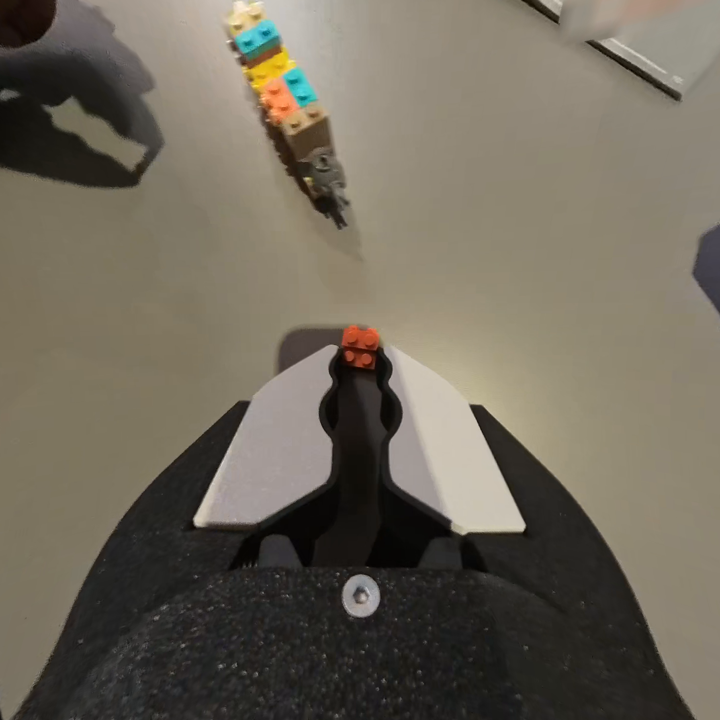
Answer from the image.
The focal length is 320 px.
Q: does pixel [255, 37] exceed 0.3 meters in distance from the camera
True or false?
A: false
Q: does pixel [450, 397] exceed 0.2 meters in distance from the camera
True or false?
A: false
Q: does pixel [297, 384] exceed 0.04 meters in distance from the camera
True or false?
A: true
